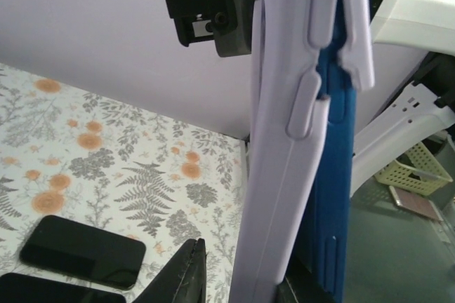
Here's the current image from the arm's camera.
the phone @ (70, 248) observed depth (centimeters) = 39.7
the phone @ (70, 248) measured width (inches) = 2.7
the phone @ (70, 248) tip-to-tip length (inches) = 5.7
